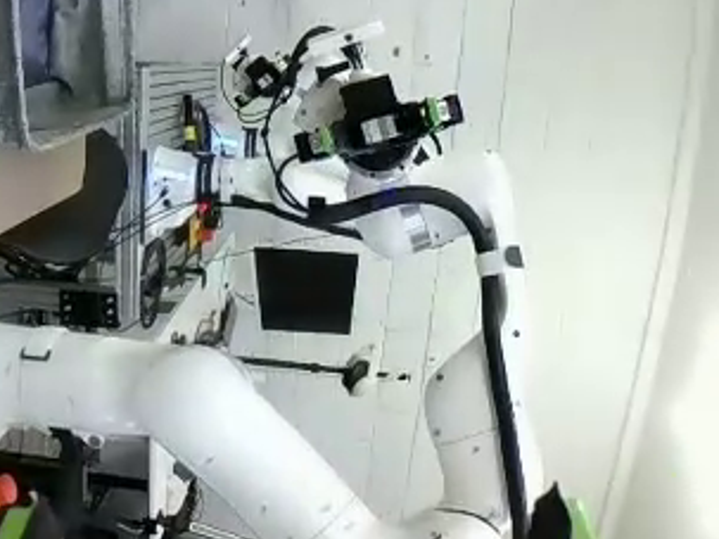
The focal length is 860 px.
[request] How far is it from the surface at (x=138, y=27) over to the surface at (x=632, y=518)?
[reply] ~10.6 feet
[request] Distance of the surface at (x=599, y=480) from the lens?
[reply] ~13.6 feet
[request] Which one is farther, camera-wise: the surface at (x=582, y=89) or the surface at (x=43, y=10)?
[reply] the surface at (x=582, y=89)
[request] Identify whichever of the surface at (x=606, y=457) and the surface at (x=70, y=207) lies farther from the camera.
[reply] the surface at (x=606, y=457)
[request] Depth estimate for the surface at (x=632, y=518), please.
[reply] ~13.0 feet
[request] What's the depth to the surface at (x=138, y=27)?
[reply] ~11.4 feet
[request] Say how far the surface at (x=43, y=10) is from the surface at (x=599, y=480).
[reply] ~12.7 feet
